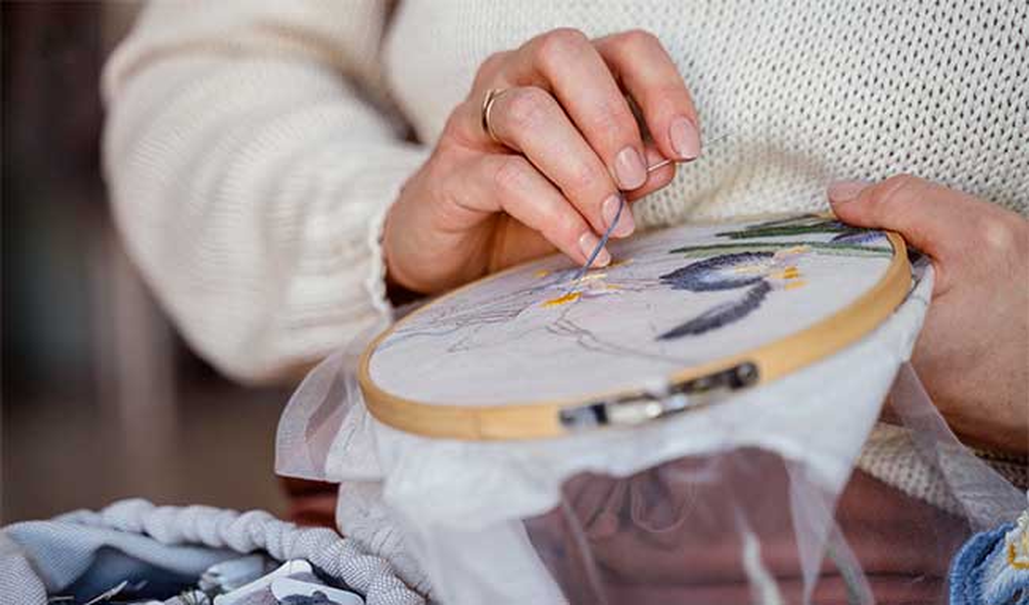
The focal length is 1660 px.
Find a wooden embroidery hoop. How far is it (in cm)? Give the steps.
Location: (643, 403)
Endpoints: (382, 422), (909, 289)
Size in the image = √((909 − 382)² + (422 − 289)²) = 544 px
True size ≈ 17.8 cm
Distance from the camera = focal length × true size / size in the image = 1660 × 17.8 / 544 = 54.3 cm
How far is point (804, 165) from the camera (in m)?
0.753
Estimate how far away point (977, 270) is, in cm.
66.1
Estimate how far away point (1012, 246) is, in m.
0.662
